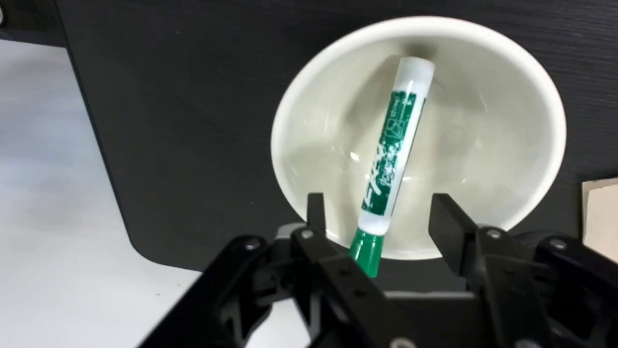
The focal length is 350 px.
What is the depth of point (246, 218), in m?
0.28
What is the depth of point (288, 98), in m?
0.15
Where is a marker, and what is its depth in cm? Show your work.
Pixel: (415, 71)
Edge pixels: (373, 161), (404, 169)
Apparent size = √((404 - 373)² + (169 - 161)²) = 32 px
Real size ≈ 1.5 cm
Depth = focal length × real size / apparent size = 350 × 1.5 / 32 = 16.4 cm
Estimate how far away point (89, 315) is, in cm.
44.7
